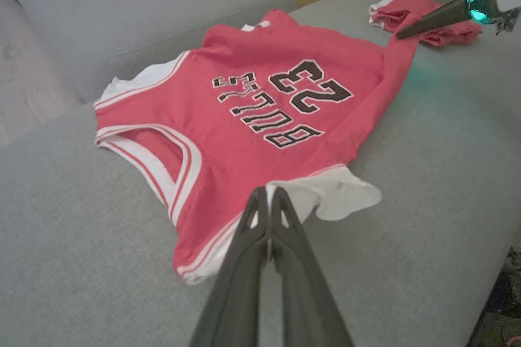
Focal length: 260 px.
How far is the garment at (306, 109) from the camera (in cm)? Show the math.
Physical size ~ 33.5 cm
Endpoints: (146, 179), (409, 65)
Size in pixels = sqrt((409 - 146)**2 + (179 - 65)**2) = 287 px
Depth = focal length * physical size / size in pixels = 260 * 33.5 / 287 = 30.3 cm
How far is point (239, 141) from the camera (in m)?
0.27
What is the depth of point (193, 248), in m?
0.20
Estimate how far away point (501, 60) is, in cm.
43.6
